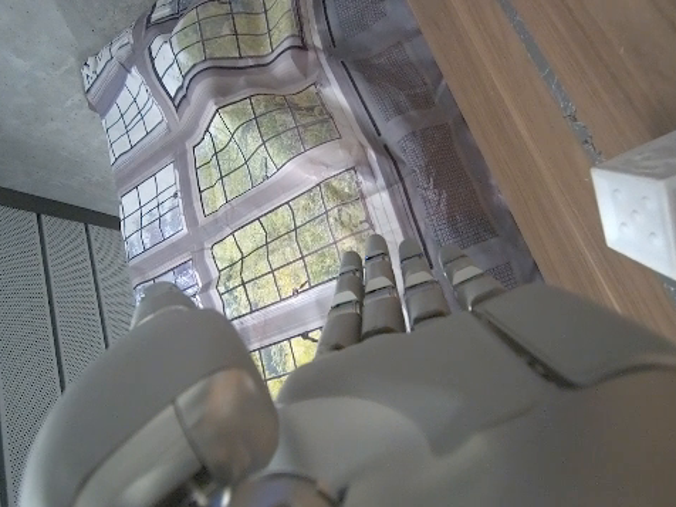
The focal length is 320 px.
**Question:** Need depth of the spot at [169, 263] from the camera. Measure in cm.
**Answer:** Roughly 72.0 centimetres from the viewpoint.

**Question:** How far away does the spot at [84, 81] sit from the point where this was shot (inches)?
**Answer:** The spot at [84, 81] sits about 35.6 inches away.

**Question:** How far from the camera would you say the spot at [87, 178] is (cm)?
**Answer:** 133.8 centimetres from the camera.

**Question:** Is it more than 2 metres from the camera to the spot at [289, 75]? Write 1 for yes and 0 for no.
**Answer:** 0

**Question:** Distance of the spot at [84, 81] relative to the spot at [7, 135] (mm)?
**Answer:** That's roughly 414 millimetres.

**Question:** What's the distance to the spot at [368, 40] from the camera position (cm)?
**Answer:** Looks like 66.7 centimetres.

